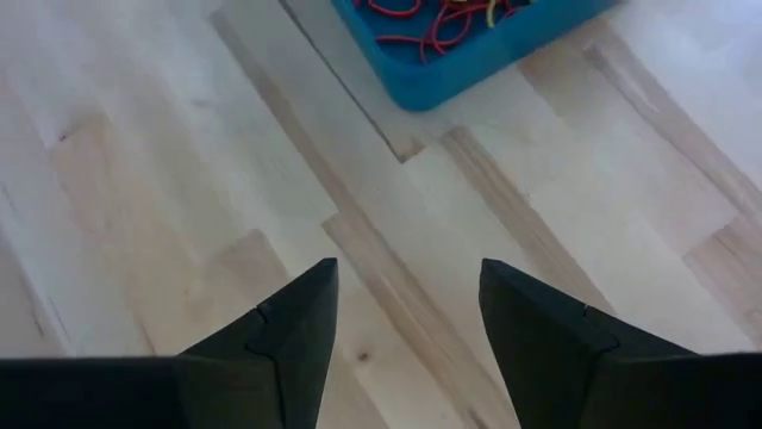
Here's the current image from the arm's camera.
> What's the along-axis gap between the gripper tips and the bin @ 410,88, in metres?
0.097 m
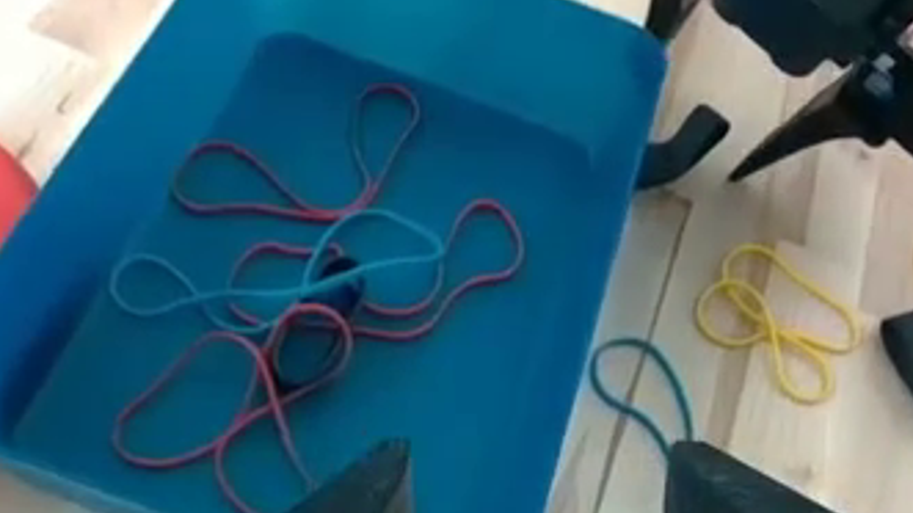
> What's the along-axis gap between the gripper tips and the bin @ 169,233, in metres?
0.258 m
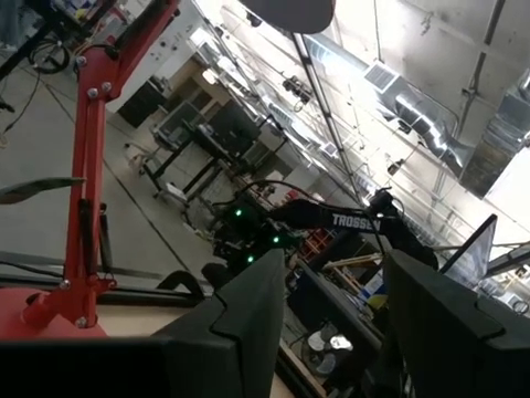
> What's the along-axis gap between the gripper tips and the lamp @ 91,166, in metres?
0.239 m
